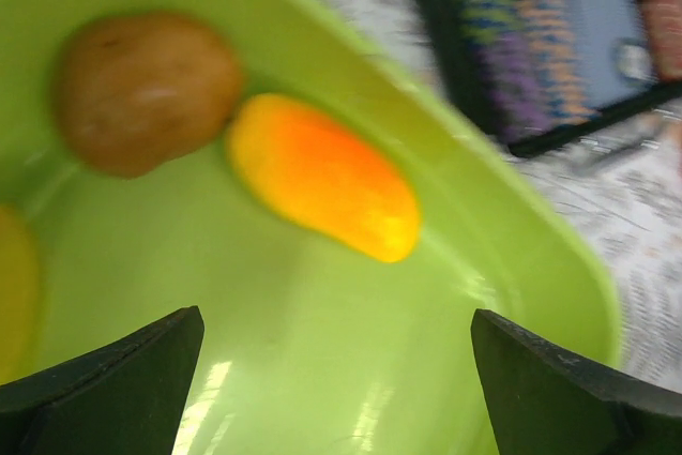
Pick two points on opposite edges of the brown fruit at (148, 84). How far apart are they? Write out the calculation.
Physical span: about 8.3 cm
Edges: (59, 126), (228, 47)
Apparent span = sqrt((228 - 59)^2 + (126 - 47)^2) = 187 px
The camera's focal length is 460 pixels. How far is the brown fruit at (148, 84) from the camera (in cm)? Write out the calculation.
Depth = focal length * physical span / apparent span = 460 * 8.3 / 187 = 20.4 cm
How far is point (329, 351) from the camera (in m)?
0.282
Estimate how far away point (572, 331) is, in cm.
29.1
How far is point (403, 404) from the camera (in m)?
0.301
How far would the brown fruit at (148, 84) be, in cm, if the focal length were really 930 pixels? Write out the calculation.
Depth = focal length * physical span / apparent span = 930 * 8.3 / 187 = 41.3 cm
